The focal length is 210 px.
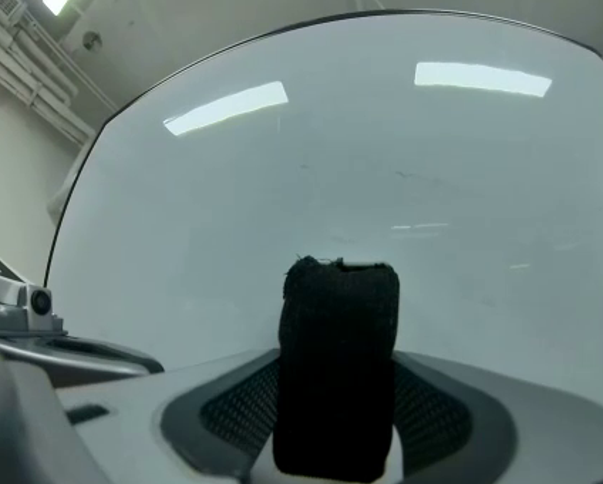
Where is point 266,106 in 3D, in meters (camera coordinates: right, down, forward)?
(-0.043, -0.151, 0.223)

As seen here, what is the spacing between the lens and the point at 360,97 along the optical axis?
184 mm

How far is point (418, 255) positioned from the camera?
0.424 feet

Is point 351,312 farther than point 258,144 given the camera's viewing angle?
No

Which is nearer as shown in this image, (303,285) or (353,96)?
(303,285)

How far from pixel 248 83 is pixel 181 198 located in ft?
0.577

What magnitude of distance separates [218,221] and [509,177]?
0.817ft

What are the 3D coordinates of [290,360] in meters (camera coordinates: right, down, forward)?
(-0.007, 0.058, 0.098)

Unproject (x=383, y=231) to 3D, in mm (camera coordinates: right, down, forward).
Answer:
(56, -8, 141)

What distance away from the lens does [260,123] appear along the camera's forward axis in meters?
0.215

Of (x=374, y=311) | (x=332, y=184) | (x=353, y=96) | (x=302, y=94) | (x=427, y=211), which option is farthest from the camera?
(x=302, y=94)

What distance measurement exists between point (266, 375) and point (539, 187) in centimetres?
23.4

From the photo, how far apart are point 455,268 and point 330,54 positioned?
0.292 metres

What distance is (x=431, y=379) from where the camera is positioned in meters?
0.067

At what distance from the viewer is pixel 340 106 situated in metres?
0.187

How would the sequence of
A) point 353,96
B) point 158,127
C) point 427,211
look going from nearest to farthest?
point 427,211 < point 353,96 < point 158,127

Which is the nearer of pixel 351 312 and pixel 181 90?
pixel 351 312

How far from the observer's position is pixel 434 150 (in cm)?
14.2

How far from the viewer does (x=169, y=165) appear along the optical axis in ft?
0.803

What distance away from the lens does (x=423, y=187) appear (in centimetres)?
13.8

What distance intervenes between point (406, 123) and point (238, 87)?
0.229 metres

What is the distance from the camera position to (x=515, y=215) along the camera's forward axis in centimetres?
11.1

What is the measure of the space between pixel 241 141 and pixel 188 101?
180 millimetres
